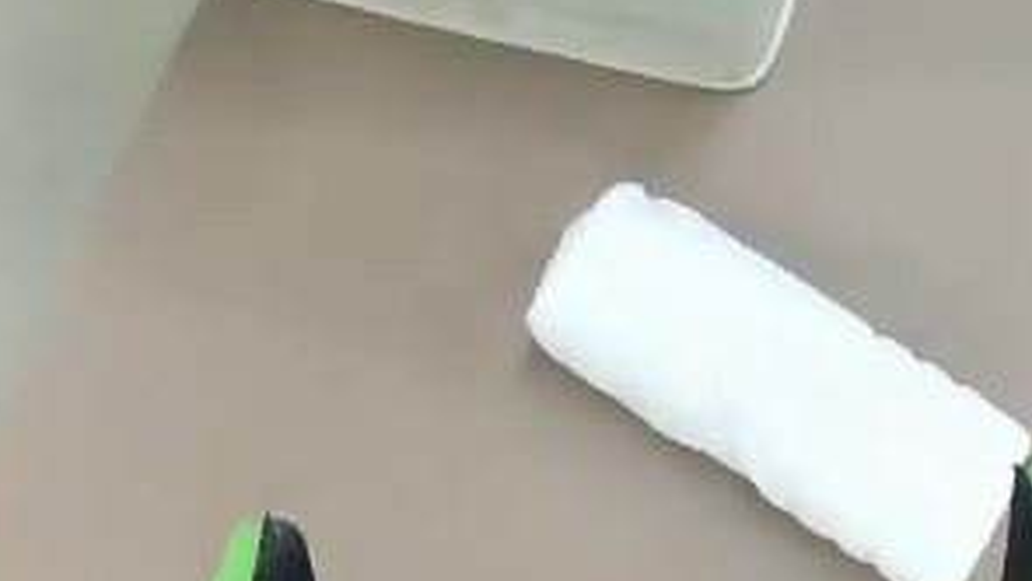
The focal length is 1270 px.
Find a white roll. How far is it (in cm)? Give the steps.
Pixel: (746, 365)
Edges: (728, 467), (834, 302)
Size in the image = √((834 − 728)² + (467 − 302)²) = 196 px
Actual size ≈ 7.9 cm
Depth = focal length × actual size ÷ size in the image = 1270 × 7.9 ÷ 196 = 51.2 cm
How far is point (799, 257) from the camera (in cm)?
57.7
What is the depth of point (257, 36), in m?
0.652
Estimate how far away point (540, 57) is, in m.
0.627
